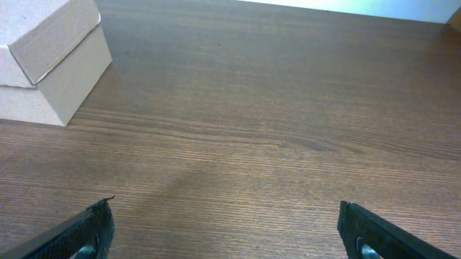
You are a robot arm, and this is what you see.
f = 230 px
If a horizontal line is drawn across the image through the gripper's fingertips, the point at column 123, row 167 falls above it.
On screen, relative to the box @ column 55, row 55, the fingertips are lower.
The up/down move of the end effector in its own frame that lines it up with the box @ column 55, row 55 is 4.2 cm up.
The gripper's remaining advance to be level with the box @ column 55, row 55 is 16.6 cm.
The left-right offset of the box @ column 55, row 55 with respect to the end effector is 17.3 cm left.
